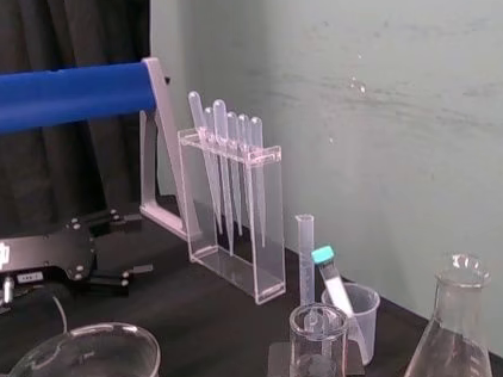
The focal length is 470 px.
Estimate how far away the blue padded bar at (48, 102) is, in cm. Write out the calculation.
True size ≈ 7.0 cm
Opposite edges: (45, 71), (51, 126)
Size in pixels = √((51 − 45)² + (126 − 71)²) = 55 px
Distance from the camera = focal length × true size ÷ size in pixels = 470 × 7.0 ÷ 55 = 59.8 cm
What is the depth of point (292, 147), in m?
1.06
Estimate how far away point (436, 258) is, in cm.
82.5
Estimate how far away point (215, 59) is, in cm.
122.5
